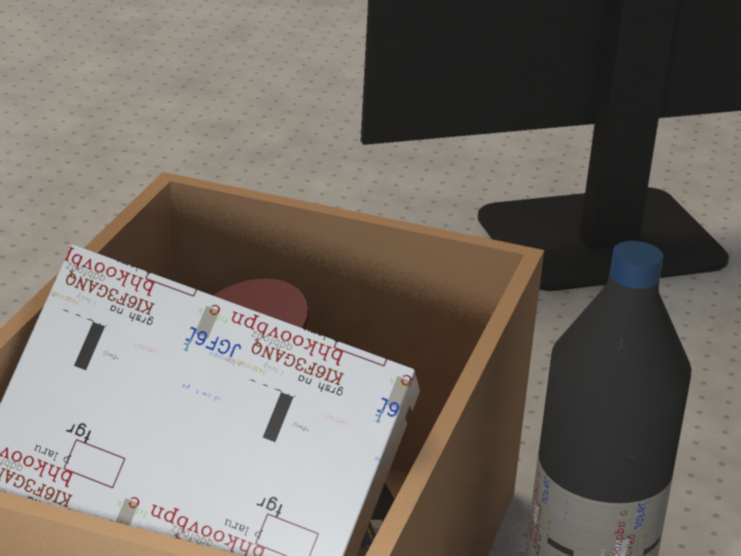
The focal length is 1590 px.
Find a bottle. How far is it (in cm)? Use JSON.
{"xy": [611, 420], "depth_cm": 97.0}
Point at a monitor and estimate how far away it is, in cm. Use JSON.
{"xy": [557, 85], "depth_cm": 150.5}
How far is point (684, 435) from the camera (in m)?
1.334
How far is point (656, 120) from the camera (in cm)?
152.7
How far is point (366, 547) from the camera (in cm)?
99.0
